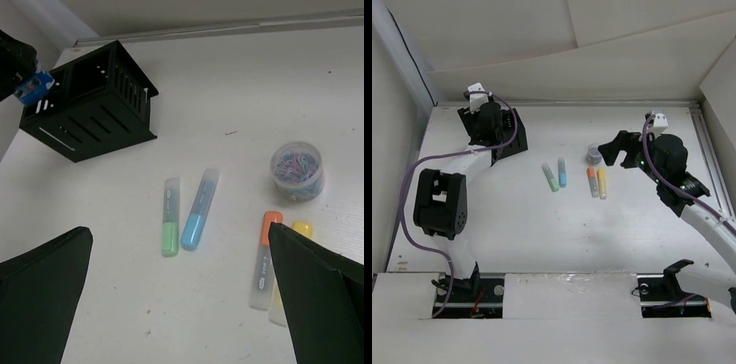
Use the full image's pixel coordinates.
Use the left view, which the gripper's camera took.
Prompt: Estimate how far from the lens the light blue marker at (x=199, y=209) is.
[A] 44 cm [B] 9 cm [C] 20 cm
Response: A

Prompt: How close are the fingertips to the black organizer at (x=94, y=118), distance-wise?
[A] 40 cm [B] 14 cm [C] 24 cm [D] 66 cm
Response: A

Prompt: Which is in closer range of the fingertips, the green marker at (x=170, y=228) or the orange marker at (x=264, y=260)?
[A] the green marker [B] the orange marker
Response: B

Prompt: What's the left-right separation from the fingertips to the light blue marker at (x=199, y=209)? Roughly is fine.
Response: right: 2 cm

